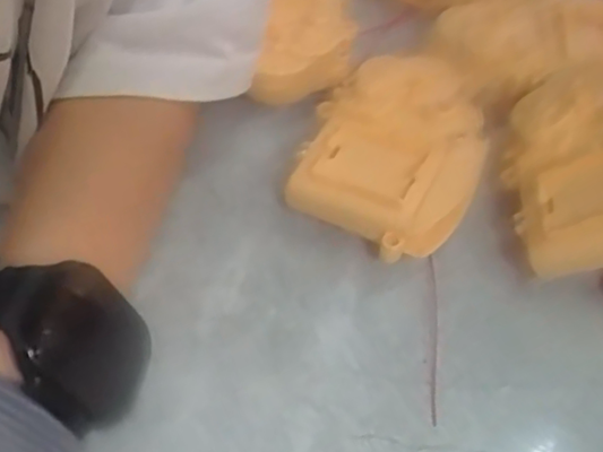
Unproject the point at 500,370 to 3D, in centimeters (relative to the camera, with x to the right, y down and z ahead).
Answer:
(7.4, 5.4, 27.0)

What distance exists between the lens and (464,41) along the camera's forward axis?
0.335 m

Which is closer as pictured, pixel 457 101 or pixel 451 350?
pixel 451 350

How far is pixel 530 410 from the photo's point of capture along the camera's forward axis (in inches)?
10.26

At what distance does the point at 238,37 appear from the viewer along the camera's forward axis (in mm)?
291

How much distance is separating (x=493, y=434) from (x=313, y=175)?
11.9 cm

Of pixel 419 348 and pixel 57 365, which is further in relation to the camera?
pixel 419 348

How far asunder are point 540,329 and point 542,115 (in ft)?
0.293

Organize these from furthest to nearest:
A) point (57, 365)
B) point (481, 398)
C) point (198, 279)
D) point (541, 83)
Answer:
point (541, 83)
point (198, 279)
point (481, 398)
point (57, 365)

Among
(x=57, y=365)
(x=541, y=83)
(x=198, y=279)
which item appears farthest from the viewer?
(x=541, y=83)

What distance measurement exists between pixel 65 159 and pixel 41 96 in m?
0.025

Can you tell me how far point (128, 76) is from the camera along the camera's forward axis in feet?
0.931

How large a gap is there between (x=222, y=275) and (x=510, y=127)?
143 mm

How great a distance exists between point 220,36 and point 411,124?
0.086m

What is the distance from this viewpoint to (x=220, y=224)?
31.1 centimetres

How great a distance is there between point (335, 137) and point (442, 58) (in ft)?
0.240

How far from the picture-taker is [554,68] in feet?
1.112

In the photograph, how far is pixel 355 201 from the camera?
0.285m

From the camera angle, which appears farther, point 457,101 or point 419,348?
point 457,101

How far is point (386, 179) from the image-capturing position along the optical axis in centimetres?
28.7

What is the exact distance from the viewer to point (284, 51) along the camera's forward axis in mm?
335

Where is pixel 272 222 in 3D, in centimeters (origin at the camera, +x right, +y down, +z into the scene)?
(-1.3, -0.2, 31.2)

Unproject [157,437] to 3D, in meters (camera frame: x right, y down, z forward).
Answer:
(-0.050, 0.073, 0.252)
